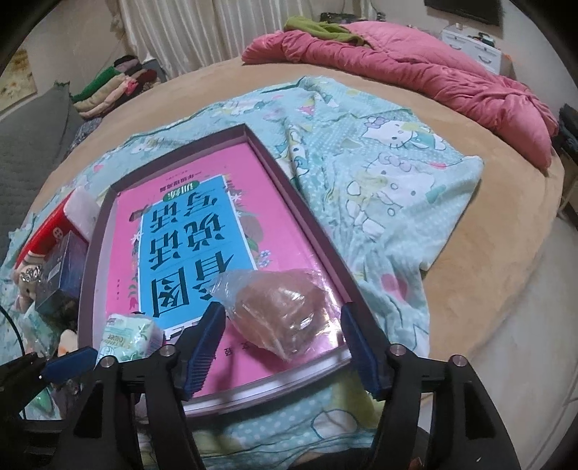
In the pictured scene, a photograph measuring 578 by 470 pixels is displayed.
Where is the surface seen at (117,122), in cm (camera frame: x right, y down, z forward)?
(-76.0, -56.9, 67.9)

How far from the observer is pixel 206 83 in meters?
0.680

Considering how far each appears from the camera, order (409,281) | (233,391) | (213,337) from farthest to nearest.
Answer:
(409,281), (233,391), (213,337)

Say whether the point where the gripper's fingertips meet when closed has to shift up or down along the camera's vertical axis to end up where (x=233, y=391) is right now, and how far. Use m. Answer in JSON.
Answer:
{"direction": "down", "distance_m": 0.056}

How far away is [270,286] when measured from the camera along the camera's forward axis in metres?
0.120

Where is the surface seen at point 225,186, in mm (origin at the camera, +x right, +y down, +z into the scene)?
(-66, -69, 239)

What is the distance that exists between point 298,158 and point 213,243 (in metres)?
0.121

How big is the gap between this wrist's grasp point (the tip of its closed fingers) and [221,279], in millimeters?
45

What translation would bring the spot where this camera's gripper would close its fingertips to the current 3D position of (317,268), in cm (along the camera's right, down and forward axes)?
(2.3, -2.0, 3.8)

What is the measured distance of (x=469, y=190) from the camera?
0.171 metres

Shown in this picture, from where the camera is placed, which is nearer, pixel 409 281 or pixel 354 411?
pixel 354 411

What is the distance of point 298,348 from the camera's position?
0.111m

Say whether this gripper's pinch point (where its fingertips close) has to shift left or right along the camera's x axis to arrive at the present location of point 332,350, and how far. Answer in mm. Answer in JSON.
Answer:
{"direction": "right", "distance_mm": 28}

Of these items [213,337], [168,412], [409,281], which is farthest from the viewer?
[409,281]

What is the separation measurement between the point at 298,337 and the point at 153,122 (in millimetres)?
676

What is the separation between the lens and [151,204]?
24.4cm

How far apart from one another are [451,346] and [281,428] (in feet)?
0.443

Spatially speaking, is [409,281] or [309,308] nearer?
[309,308]

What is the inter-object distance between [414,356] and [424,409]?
9.0cm

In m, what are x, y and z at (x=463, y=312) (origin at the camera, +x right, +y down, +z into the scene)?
(0.146, 0.053, 0.134)

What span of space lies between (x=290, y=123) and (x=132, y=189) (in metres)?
0.249

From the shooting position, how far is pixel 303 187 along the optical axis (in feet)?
0.647

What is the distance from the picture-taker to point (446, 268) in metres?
0.154

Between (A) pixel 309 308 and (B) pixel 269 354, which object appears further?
(B) pixel 269 354

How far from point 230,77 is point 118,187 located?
0.698 meters

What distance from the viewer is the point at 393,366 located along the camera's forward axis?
0.067 m

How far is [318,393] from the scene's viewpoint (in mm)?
109
